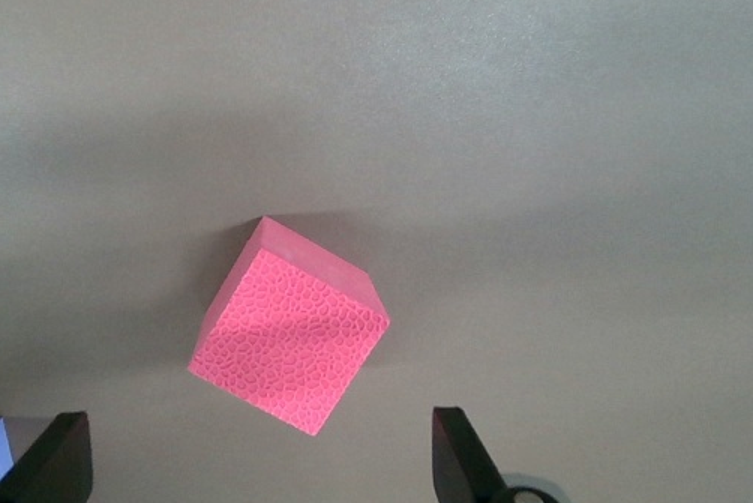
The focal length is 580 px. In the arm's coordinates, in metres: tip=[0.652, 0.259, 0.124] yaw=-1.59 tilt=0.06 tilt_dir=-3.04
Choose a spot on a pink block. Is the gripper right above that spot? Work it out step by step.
Pink block: at (294, 319)
Spot straight below the gripper: (270, 329)
Offset right in the picture: about 0.010 m
Offset up in the picture: about 0.004 m
Picture right, in the arm's axes = (cos(yaw), sin(yaw)) = (cos(-1.59), sin(-1.59)) = (-0.019, -1.000)
Picture up, in the arm's axes = (-sin(yaw), cos(yaw)) = (1.000, -0.019)
Move = offset right * picture right + offset up * picture up = 0.010 * (-0.019, -1.000) + 0.004 * (1.000, -0.019) = (0.004, -0.010) m
New position = tip + move = (0.652, 0.259) + (0.004, -0.010) = (0.656, 0.249) m
Distance to move = sqrt(0.004^2 + (-0.010)^2) = 0.011 m
Lined up (within 0.02 m)? 0.011 < 0.02, so yes
